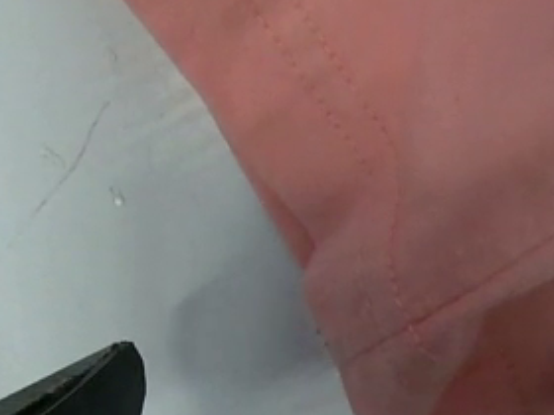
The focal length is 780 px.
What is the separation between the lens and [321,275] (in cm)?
14.9

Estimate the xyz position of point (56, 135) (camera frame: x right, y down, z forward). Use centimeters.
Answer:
(-4.4, -1.4, 16.5)

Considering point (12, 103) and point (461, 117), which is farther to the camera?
point (12, 103)

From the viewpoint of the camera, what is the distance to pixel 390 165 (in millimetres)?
144

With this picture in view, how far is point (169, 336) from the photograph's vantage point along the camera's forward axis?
169mm

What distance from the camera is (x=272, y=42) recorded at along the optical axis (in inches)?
5.71

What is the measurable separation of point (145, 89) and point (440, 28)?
5.8cm

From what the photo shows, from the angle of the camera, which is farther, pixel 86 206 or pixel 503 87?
pixel 86 206

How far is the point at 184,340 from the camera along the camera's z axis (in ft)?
0.553

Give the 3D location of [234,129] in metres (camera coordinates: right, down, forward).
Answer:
(-0.008, -0.015, 0.151)

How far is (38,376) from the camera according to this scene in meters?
0.180

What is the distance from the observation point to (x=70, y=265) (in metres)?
0.171

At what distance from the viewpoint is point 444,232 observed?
0.457ft

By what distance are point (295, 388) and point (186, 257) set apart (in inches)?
1.41

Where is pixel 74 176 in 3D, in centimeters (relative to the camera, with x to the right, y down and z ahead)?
(-4.1, -0.6, 16.6)

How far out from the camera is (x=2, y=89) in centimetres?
16.5

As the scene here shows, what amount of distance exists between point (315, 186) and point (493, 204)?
0.111ft

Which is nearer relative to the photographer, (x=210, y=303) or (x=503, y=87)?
(x=503, y=87)

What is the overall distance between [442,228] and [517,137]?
21 mm
